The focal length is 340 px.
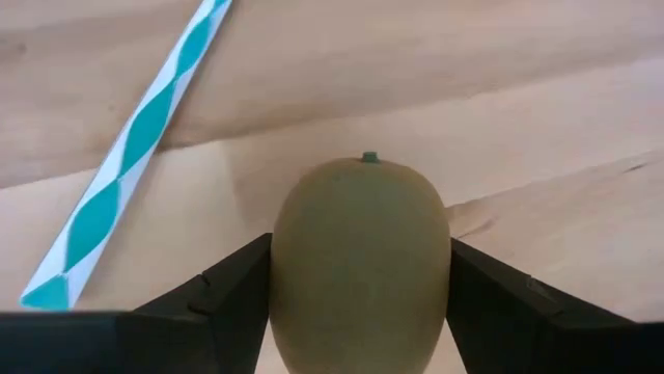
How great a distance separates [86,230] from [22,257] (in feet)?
0.09

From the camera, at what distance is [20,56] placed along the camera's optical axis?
10.2cm

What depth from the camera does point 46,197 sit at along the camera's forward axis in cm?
10.9

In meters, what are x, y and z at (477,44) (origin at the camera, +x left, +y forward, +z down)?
(-0.057, 0.127, -0.055)

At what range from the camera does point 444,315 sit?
9.0 cm

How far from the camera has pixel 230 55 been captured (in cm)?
11.2

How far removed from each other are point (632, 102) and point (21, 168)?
0.24m

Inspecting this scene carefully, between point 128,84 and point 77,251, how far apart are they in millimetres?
56

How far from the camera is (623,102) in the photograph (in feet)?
0.47

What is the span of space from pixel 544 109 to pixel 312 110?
0.10m

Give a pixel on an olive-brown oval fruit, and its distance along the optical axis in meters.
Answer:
(361, 249), 0.077 meters

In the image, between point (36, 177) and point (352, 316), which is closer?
point (352, 316)

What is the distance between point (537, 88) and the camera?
0.442 ft

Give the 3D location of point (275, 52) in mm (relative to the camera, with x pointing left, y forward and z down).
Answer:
(18, 114, -46)

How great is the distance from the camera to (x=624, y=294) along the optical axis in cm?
16.2

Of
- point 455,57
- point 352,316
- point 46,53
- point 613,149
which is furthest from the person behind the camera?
point 613,149

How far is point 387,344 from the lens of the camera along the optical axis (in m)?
0.08
